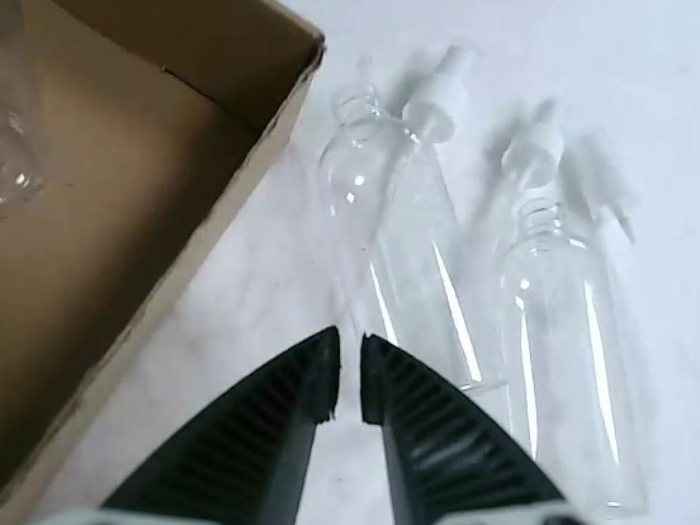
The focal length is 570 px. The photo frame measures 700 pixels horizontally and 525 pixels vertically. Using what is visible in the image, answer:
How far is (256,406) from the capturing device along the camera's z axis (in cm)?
10.8

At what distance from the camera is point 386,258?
226 millimetres

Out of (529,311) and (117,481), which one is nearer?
(117,481)

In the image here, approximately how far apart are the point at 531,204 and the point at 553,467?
0.119 metres

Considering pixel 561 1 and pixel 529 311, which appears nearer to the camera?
pixel 529 311

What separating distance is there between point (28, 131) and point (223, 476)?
159 mm

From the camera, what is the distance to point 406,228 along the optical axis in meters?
0.236

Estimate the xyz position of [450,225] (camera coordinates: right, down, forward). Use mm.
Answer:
(44, -16, 245)

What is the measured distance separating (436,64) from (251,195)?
0.416 ft

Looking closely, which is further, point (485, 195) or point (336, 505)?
point (485, 195)

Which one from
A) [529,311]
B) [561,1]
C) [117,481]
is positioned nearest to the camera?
[117,481]

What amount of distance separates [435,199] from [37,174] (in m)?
0.150

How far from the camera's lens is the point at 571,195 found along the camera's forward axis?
27.6 centimetres

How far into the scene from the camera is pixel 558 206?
271 millimetres

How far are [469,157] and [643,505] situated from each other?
0.163 m

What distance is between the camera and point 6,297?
0.175 meters

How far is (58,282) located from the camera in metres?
0.182

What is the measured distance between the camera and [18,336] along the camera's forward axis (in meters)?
0.173

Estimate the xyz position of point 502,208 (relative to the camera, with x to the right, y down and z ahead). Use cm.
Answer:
(7.0, -2.5, 25.9)

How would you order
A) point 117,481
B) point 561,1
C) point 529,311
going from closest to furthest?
point 117,481 → point 529,311 → point 561,1

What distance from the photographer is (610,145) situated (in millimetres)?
304

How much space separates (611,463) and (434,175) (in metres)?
0.139

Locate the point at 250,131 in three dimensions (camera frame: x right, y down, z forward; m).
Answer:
(-0.039, -0.051, 0.228)
